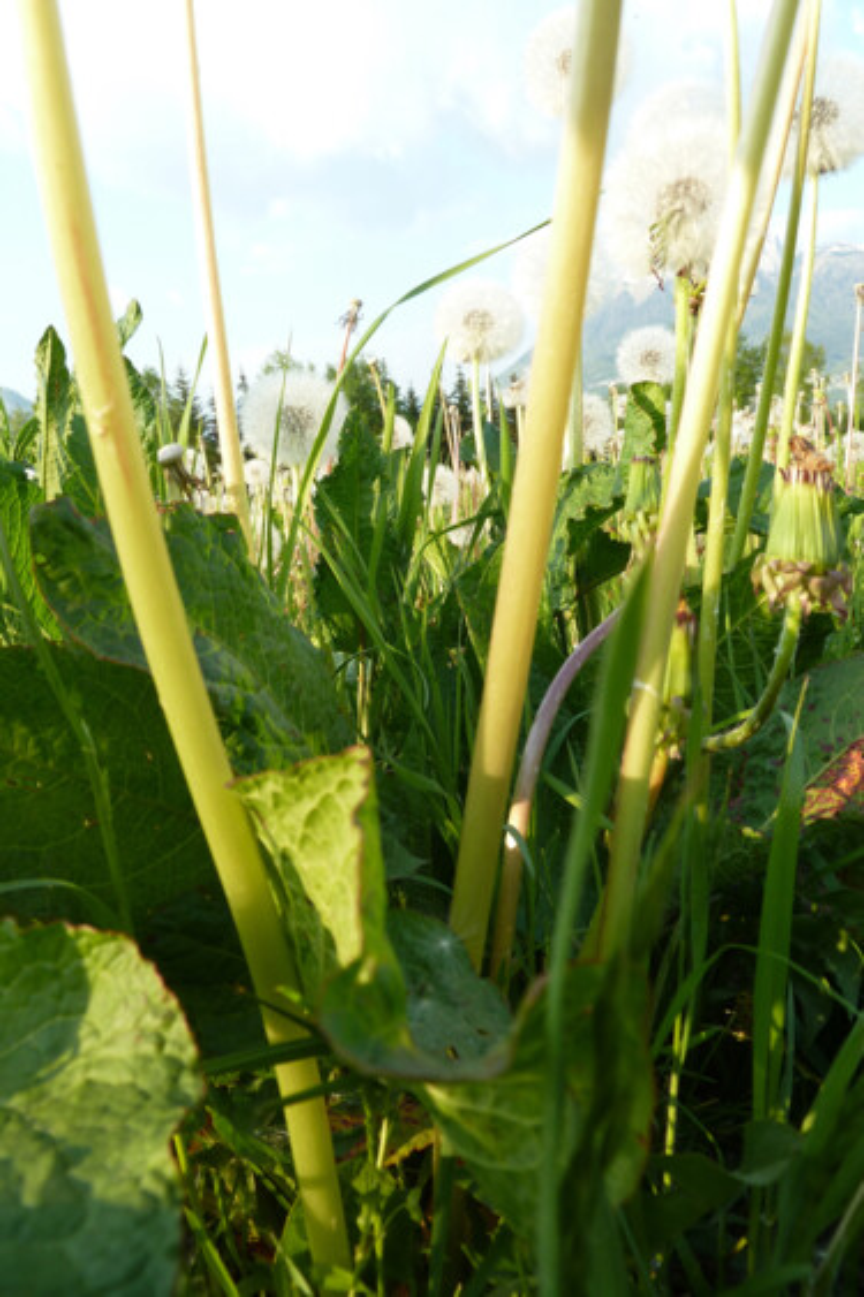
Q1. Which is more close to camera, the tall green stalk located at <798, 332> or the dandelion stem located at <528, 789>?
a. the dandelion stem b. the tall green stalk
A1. a.

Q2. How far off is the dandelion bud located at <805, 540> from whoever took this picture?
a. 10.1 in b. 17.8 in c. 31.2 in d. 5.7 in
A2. a.

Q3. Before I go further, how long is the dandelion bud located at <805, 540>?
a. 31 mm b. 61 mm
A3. a.

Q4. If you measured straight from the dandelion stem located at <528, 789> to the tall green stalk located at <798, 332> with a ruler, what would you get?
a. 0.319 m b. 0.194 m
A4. b.

